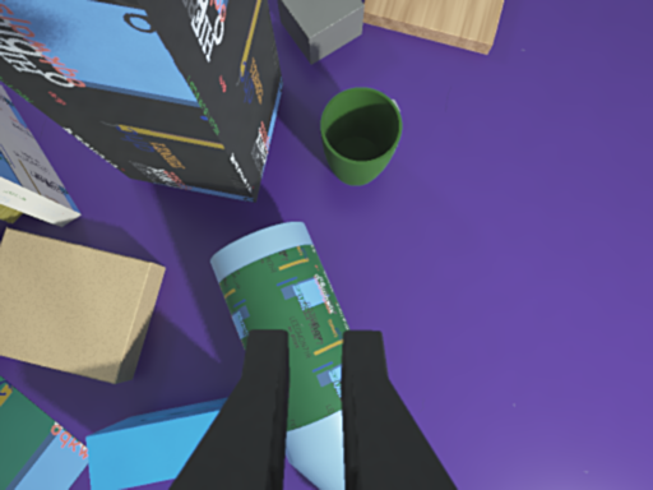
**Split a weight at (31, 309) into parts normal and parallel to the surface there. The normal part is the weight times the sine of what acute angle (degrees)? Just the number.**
90

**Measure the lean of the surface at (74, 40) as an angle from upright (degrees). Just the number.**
0

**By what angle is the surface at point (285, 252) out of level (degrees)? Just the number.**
27

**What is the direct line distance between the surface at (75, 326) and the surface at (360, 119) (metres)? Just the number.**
0.223

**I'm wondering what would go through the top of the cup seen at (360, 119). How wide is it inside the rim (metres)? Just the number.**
0.044

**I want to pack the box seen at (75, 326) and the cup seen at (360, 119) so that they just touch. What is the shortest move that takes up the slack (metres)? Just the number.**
0.129

